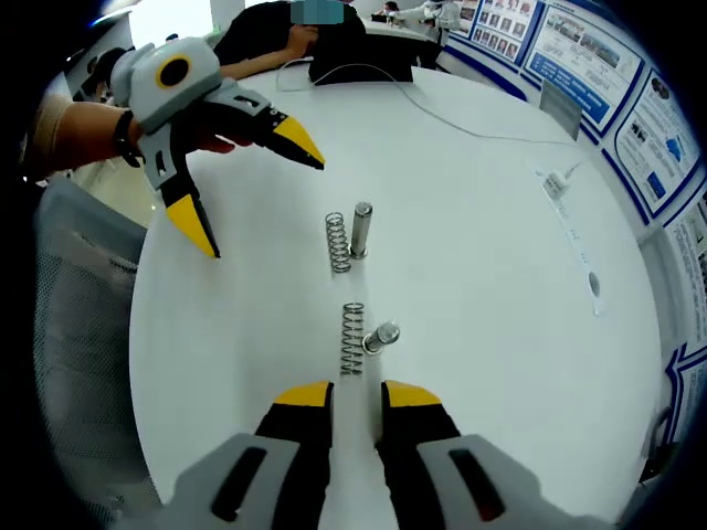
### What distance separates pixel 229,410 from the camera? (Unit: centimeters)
roughly 13.4 centimeters

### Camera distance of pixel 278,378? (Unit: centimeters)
roughly 15.0 centimeters

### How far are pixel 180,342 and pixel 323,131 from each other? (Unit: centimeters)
roughly 29.2 centimeters

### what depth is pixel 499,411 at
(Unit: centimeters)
roughly 14.7 centimeters

